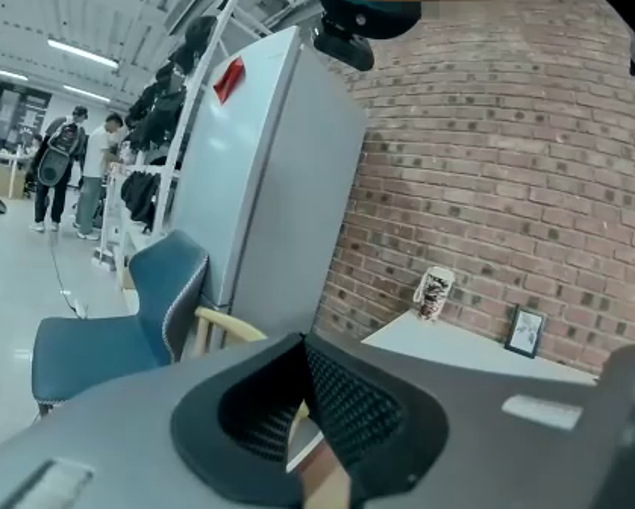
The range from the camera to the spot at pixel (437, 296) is 27.8in.
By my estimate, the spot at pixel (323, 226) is 34.3in from the camera.
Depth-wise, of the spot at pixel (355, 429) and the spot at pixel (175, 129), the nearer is the spot at pixel (355, 429).
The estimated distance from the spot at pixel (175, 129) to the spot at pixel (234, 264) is 27.0in.
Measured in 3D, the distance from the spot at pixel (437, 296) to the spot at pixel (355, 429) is 28.8in.
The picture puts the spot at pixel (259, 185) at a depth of 22.8in.
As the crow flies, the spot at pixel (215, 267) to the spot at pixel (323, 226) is 17.1in.
